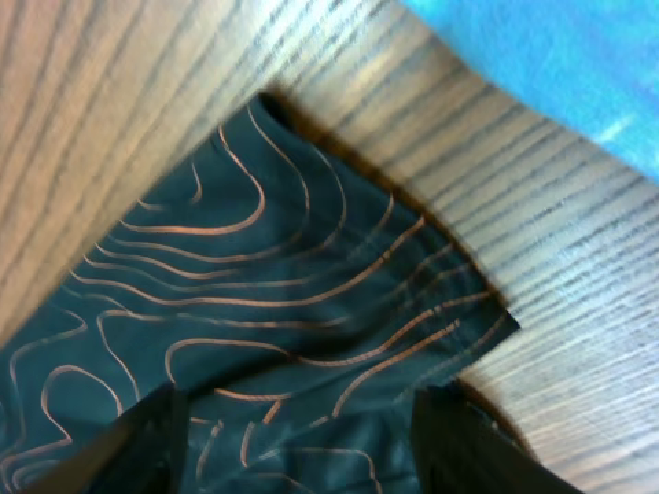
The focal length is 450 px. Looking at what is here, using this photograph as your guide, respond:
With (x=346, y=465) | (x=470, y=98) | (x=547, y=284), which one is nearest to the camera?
(x=470, y=98)

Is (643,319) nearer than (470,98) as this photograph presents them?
No

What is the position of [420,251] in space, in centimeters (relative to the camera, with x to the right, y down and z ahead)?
(2.7, 0.1, 13.7)

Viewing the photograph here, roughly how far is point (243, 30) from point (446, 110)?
59 millimetres

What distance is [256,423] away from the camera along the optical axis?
0.584 ft

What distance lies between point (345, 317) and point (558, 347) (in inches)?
2.83

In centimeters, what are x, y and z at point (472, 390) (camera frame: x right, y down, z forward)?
(5.3, 5.3, 17.0)

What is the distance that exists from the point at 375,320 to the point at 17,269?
0.492 ft

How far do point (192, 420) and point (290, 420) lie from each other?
0.132 feet

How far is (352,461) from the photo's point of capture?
0.175 meters

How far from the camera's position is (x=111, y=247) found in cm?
15.7

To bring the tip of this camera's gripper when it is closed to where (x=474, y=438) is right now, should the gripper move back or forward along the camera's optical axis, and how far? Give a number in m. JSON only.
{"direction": "back", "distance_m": 0.025}

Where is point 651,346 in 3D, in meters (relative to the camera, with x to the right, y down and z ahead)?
(0.102, 0.032, 0.148)

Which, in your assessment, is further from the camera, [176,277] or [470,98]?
[176,277]

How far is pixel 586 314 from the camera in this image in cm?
14.6

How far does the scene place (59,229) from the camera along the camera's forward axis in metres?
0.163

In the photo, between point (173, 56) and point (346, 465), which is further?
point (346, 465)

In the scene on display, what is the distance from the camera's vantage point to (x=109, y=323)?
17.8cm

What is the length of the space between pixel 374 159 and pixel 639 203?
0.073 m

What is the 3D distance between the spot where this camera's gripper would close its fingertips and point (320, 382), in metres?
0.063

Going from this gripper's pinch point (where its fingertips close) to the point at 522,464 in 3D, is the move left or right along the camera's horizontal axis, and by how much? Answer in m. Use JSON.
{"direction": "right", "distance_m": 0.033}

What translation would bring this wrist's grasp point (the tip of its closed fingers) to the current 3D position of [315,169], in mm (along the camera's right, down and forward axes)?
(3, -55, 26)

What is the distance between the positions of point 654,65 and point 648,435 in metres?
0.131

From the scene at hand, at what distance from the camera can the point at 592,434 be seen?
171 millimetres

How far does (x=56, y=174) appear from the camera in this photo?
0.494 feet

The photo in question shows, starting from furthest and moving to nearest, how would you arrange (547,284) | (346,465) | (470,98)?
1. (346,465)
2. (547,284)
3. (470,98)

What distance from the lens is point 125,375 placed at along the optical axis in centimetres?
19.0
